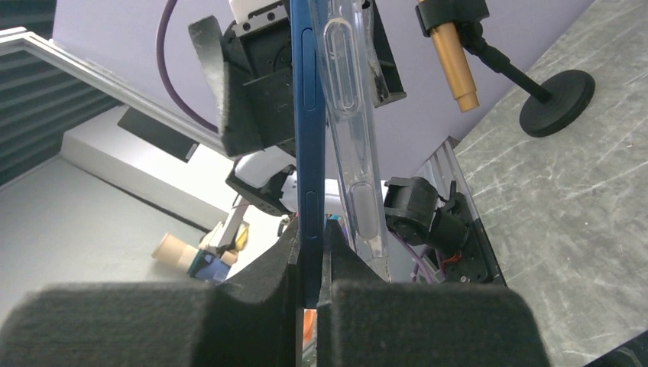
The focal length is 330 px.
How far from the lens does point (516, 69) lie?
474 mm

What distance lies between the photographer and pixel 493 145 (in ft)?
1.962

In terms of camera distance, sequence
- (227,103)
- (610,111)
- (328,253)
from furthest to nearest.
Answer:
(610,111) → (227,103) → (328,253)

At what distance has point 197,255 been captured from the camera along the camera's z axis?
278.4 centimetres

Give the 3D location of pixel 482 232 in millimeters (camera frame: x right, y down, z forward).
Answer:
(234, 77, 507)

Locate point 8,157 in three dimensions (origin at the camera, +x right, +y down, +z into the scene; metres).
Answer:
(-2.484, -0.192, 2.539)

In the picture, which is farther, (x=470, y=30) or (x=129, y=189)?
(x=129, y=189)

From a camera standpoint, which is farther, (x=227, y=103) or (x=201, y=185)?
(x=201, y=185)

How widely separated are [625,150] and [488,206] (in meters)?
0.193

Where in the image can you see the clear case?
[348, 130]

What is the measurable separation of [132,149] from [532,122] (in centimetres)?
337.9

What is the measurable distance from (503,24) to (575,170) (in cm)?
34.4

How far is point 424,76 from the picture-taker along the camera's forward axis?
0.684 metres

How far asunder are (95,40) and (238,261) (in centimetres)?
241.4

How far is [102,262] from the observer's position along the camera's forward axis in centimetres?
259.2

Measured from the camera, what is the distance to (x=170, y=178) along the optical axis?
3081 mm

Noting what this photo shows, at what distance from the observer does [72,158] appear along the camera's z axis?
300.9cm

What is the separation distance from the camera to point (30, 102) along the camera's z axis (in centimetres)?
249.3
